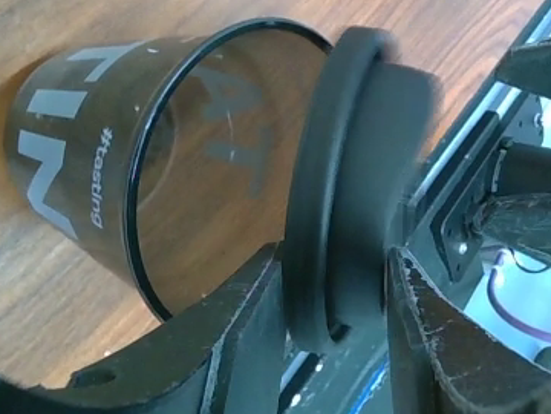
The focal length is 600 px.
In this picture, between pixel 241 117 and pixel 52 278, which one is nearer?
pixel 241 117

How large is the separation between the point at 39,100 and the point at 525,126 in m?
0.444

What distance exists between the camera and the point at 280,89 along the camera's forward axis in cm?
19.1

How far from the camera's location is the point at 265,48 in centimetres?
17.4

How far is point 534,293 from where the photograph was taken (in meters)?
0.645

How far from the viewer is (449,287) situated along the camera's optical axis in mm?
474

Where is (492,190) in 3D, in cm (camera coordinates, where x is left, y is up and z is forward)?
(-17.8, 1.3, 47.3)

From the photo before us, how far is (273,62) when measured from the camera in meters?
0.181

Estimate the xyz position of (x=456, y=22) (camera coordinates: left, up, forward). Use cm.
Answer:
(-12.9, 13.2, 40.7)

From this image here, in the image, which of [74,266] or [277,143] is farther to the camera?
[74,266]

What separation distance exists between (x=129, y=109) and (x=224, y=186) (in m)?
0.075

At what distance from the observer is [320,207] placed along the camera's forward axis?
0.124m

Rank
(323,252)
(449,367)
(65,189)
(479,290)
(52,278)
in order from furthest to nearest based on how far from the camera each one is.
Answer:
(479,290), (52,278), (65,189), (323,252), (449,367)

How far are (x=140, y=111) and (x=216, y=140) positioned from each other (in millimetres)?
80

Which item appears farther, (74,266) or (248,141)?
(74,266)

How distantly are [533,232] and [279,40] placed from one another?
89mm

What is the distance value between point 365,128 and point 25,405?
0.319 feet

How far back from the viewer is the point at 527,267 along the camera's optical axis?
60.7 cm

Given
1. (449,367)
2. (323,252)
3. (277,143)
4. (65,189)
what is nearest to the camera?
(449,367)

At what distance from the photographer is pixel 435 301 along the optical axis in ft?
0.337

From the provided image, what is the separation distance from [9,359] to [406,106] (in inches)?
6.75

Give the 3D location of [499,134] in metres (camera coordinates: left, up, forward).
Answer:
(-0.189, 0.061, 0.482)

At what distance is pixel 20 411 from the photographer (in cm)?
4.2
